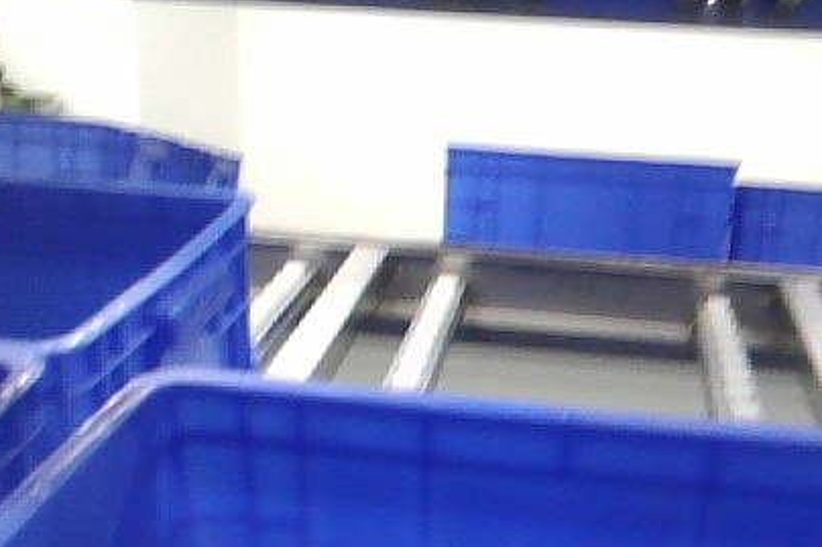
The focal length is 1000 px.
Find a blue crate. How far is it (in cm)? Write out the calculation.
Pixel: (517, 200)
Edges: (447, 195), (732, 213)
Size in pixels = √((732 - 447)² + (213 - 195)²) = 286 px
Real size ≈ 41.8 cm
Distance = focal length · real size / size in pixels = 1000 · 41.8 / 286 = 146.2 cm
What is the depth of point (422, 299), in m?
1.169
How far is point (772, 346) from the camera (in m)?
1.124
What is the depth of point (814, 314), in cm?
103.8
